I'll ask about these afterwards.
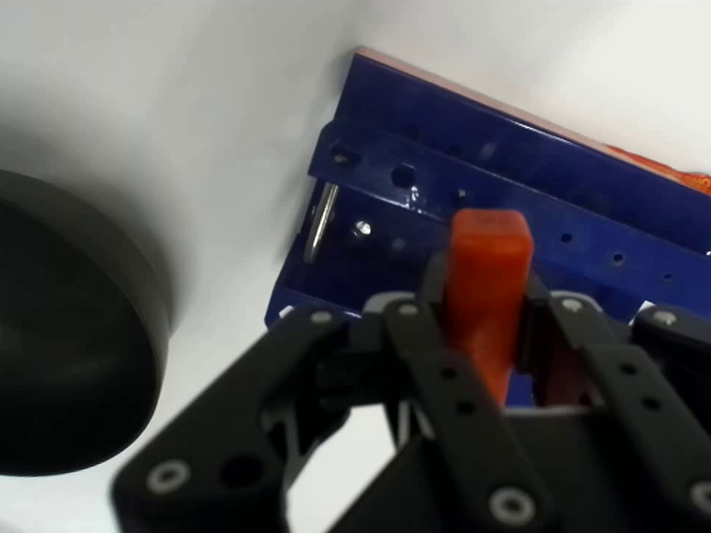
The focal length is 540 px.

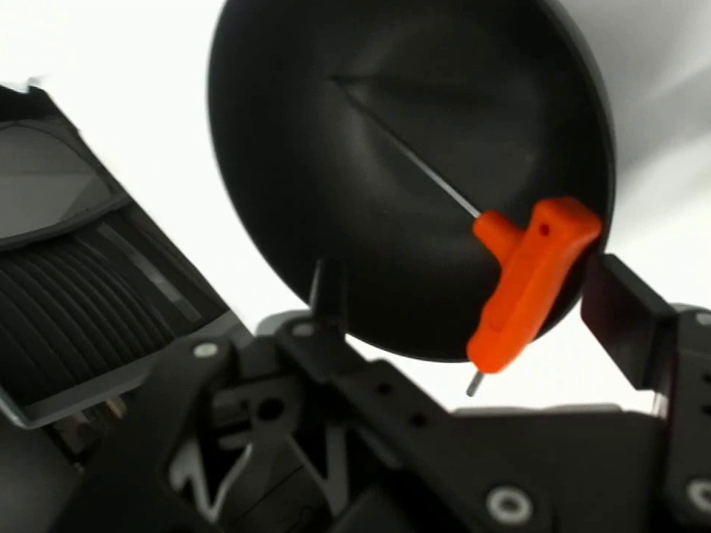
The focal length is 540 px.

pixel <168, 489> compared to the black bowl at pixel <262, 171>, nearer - pixel <168, 489>
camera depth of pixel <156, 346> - 102.0 cm
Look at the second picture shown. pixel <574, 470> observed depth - 8.0 cm
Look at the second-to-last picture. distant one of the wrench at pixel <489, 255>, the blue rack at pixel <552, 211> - the blue rack
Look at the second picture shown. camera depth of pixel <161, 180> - 46.4 cm
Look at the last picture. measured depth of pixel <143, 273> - 111.2 cm
